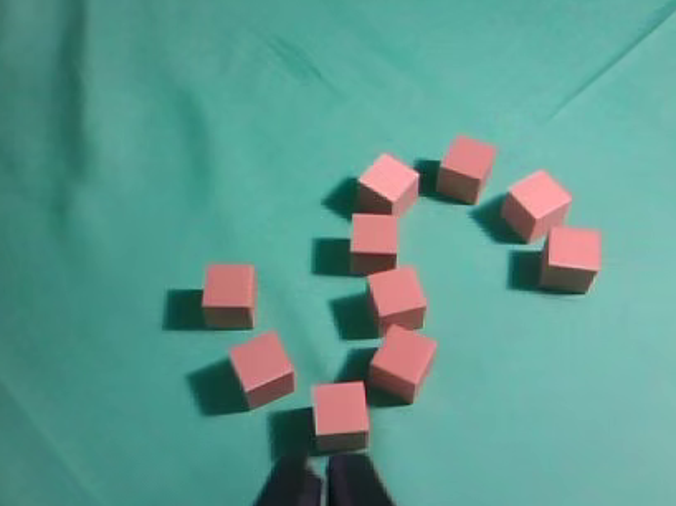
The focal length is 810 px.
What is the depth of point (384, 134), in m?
0.613
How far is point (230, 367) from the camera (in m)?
0.509
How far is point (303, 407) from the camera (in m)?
0.492
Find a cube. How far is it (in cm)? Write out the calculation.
Location: (536, 205)
Opposite edges: (513, 229), (557, 184)
Apparent span = sqrt((557 - 513)**2 + (229 - 184)**2) = 63 px
True span ~ 4.1 cm
Depth = focal length * true span / apparent span = 810 * 4.1 / 63 = 52.7 cm
